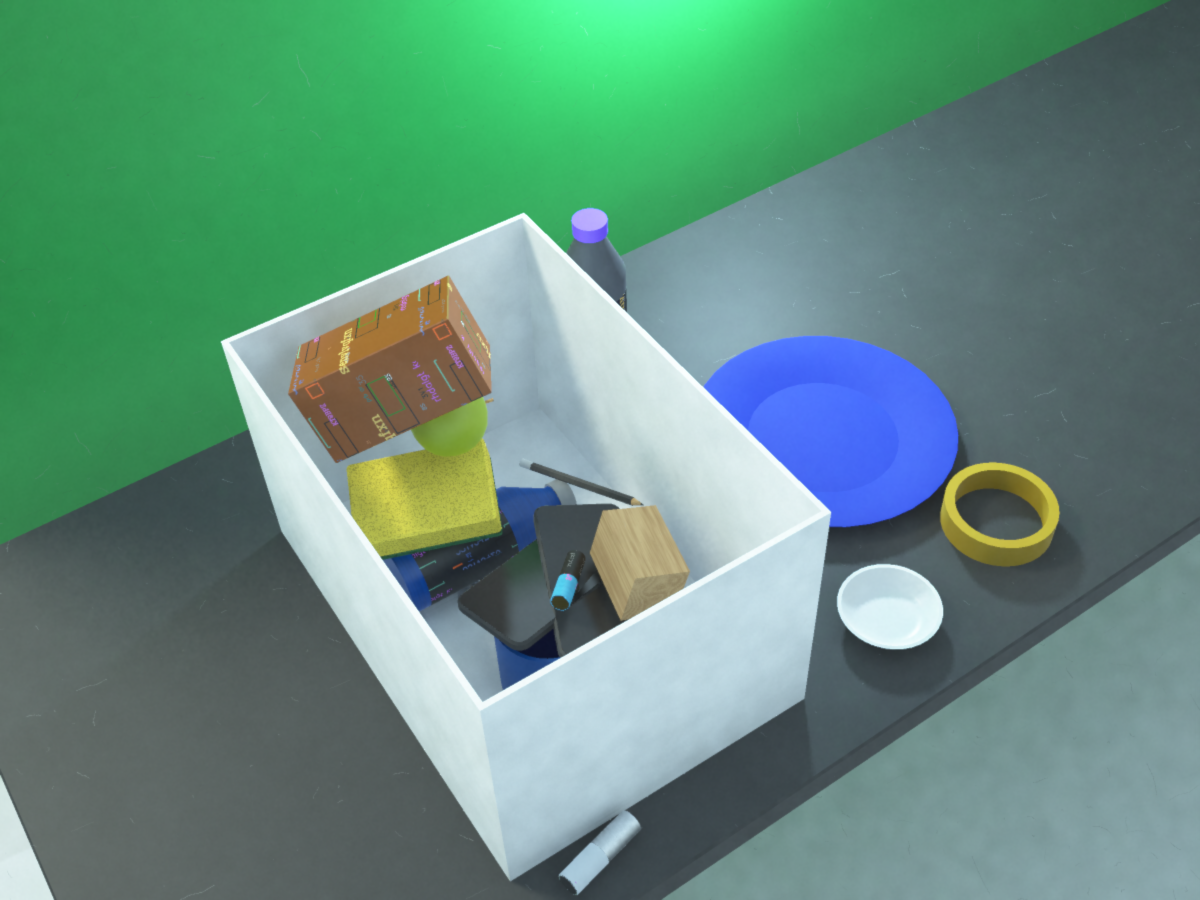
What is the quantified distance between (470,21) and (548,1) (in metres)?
0.086

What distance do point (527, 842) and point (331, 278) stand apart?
657 mm

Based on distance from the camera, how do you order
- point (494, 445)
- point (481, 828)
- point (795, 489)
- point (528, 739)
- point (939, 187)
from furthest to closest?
point (939, 187)
point (494, 445)
point (481, 828)
point (795, 489)
point (528, 739)

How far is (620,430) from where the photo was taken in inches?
43.94

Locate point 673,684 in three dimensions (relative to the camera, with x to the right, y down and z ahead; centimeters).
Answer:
(4.8, 15.5, 90.8)

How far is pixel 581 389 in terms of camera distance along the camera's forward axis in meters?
1.150

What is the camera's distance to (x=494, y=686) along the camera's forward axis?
41.64 inches

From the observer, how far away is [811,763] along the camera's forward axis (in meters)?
1.008

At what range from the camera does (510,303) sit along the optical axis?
3.781 ft

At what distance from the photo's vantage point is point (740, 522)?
997mm

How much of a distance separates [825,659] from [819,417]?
10.11 inches

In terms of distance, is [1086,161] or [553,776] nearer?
[553,776]

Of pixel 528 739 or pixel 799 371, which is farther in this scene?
pixel 799 371

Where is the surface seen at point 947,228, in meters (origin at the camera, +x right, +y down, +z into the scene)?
(0.358, -0.228, 1.419)

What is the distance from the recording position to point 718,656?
92.0cm

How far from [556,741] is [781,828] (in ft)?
2.798

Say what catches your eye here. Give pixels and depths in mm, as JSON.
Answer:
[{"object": "plate", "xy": [843, 422], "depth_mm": 1233}, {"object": "block", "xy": [637, 559], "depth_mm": 963}]

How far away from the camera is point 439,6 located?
49.22 inches
